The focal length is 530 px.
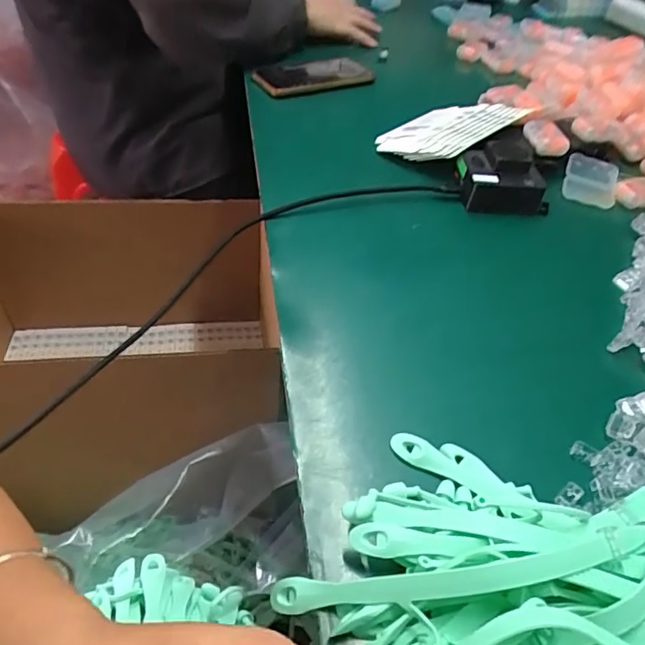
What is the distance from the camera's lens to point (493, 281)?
46.0 cm

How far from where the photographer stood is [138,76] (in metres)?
0.892

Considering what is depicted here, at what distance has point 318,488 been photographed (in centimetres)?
31.7

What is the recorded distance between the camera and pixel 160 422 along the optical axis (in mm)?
726

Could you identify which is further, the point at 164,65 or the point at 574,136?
the point at 164,65

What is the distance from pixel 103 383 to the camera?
689mm

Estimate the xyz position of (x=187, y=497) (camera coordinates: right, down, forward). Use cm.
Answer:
(-15.6, 20.2, 60.7)

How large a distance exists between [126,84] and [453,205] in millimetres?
687

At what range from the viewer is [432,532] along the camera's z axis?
0.934 feet

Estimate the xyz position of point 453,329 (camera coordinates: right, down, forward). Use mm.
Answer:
(106, 6, 425)

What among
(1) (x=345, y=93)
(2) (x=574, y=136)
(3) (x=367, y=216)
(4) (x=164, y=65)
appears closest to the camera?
(3) (x=367, y=216)

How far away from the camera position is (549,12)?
3.076 feet

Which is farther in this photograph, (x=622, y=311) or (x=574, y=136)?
(x=574, y=136)

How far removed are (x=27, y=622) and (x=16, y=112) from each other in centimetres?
171.5

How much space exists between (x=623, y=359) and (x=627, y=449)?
0.289 ft

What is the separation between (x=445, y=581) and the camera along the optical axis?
0.822 feet

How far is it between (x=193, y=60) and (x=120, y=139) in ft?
0.760

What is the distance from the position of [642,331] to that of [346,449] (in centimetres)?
26.6

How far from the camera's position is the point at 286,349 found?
391 mm

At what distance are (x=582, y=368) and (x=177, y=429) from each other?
0.529 m

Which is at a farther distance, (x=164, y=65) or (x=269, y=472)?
(x=164, y=65)

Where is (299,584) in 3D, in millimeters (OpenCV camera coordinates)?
(-12, 139, 280)

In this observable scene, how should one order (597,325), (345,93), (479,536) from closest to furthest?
(479,536)
(597,325)
(345,93)
